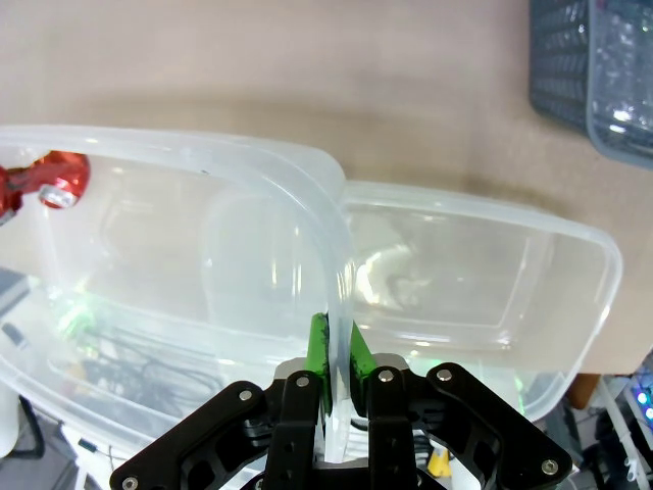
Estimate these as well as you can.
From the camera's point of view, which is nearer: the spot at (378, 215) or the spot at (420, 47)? Looks like the spot at (420, 47).
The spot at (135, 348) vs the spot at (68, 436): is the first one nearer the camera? Yes
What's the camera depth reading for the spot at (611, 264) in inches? I'd estimate 8.8 inches.
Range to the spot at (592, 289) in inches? It's roughly 13.3 inches from the lens.
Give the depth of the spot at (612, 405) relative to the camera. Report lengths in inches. The camera is 49.9 inches from the spot at (612, 405).
